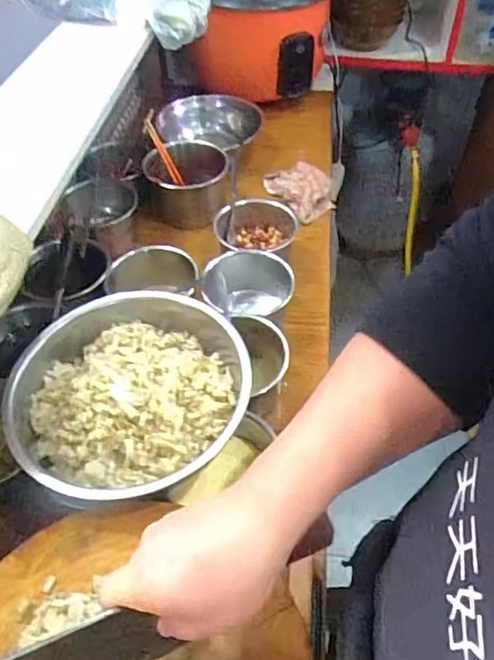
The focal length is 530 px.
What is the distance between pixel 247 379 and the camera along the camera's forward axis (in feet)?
1.80

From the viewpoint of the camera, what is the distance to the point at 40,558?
0.47 metres

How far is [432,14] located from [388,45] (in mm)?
248

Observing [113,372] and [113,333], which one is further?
[113,333]

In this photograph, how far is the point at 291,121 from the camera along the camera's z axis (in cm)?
117.7

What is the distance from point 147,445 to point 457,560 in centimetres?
35.1

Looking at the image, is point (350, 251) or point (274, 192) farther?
point (350, 251)

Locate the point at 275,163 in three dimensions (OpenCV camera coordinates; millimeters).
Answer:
(63, -373, 1167)

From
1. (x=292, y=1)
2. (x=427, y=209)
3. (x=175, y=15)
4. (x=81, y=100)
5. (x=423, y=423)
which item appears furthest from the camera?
(x=427, y=209)

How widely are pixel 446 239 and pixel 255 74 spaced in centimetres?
94.5

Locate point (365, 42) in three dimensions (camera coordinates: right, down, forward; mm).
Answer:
(307, -742, 1328)

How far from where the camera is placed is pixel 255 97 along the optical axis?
1.31 m

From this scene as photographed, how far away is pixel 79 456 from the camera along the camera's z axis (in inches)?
20.56

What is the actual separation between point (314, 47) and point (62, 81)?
0.55 meters

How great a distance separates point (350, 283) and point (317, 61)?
80.9cm

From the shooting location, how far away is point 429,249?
6.070ft

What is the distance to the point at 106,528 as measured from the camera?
489 millimetres

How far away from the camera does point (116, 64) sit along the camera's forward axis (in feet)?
3.33

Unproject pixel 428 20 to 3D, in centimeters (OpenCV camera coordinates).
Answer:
(54.2, -92.5, 153.0)

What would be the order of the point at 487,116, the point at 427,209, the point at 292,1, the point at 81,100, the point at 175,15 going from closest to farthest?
1. the point at 175,15
2. the point at 292,1
3. the point at 81,100
4. the point at 487,116
5. the point at 427,209

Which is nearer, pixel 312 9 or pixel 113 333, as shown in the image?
pixel 113 333

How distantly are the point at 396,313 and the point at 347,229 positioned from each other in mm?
383

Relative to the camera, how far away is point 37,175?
1.29 metres
